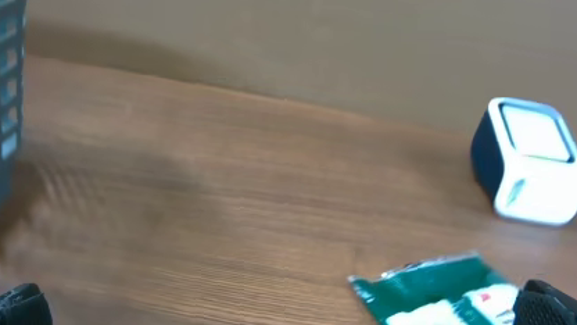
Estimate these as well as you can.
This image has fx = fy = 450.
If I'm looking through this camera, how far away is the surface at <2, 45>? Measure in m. The camera is 0.285 m from the surface at <2, 45>.
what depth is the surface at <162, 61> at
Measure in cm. That's 61.3 cm.
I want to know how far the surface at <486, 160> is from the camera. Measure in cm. The depth is 50.3 cm.
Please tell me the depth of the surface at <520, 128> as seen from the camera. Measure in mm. That's 479 mm.
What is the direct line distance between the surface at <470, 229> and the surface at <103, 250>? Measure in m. Around 0.330 m.
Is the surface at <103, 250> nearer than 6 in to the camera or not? no
